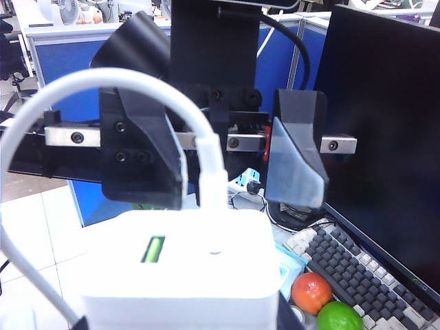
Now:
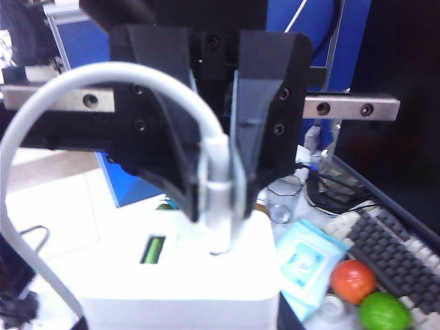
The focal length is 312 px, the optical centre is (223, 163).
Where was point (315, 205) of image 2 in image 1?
[276, 223]
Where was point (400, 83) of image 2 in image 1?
[347, 115]
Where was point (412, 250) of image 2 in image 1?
[362, 263]
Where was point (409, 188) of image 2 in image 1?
[357, 205]
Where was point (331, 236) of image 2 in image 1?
[291, 252]
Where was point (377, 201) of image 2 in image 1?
[331, 218]
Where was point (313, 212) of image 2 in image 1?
[275, 230]
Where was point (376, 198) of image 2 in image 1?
[330, 215]
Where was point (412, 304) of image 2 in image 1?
[363, 312]
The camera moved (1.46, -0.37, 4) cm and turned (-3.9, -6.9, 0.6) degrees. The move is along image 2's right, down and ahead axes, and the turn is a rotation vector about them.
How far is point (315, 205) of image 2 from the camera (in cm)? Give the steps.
In image 1: (276, 223)
Lens distortion: small
Corrected for the turn = (276, 223) rotated by (3.9, 6.9, -0.6) degrees = (315, 202)
Disparity in y = 202 − 205 = -3 px, too small to triangulate
Depth ≈ 76.6 cm
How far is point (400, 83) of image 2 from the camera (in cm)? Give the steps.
In image 1: (347, 115)
Lens distortion: small
Corrected for the turn = (347, 115) rotated by (3.9, 6.9, -0.6) degrees = (394, 88)
Disparity in x = 394 − 400 = -6 px, too small to triangulate
Depth ≈ 45.0 cm
